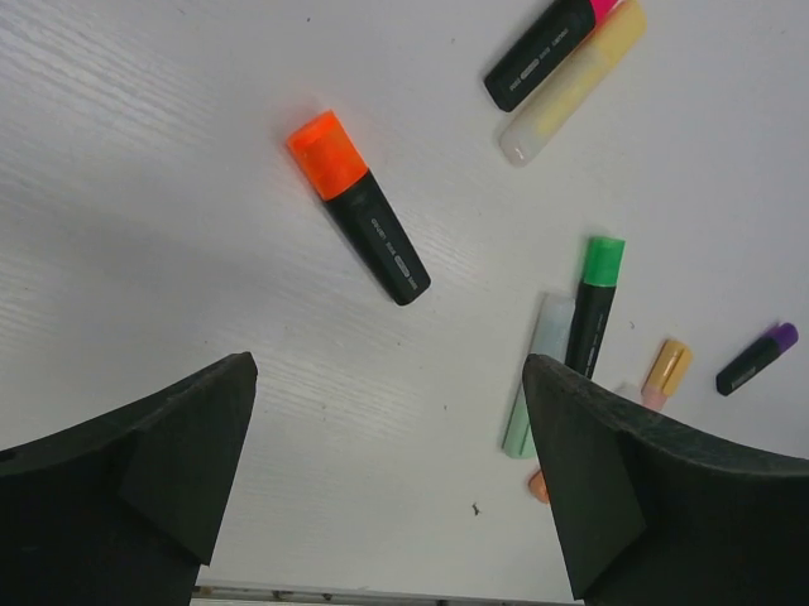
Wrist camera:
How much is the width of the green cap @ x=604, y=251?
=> Around 2.2 cm.
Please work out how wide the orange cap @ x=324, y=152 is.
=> Around 2.6 cm.
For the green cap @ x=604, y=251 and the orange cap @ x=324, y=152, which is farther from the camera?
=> The green cap.
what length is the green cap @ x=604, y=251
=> Around 3.2 cm.
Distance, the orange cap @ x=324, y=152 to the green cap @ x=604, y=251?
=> Around 20.2 cm.
